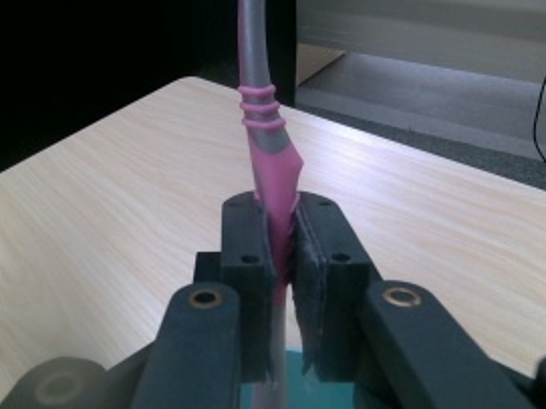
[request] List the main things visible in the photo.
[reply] toothbrush, gripper, table
[request] How far from the camera would you say the pink toothbrush at (268,154) is in metres? Tell me briefly.
[reply] Approximately 0.095 m.
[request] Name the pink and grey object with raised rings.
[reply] a toothbrush
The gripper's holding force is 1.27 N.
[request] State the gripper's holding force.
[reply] The gripper's holding force is 1.27 N.
[request] What's the camera's distance to the spot at (327,69) in metres? Tell me briefly.
[reply] 2.241 m from the camera.
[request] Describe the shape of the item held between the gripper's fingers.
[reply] It is long and slender, with raised rings around it and a wider, angular section just below them.
[request] Tell me the distance between the camera and the spot at (412,198). Use metres. Tell me briefly.
[reply] Its depth is about 0.394 m.
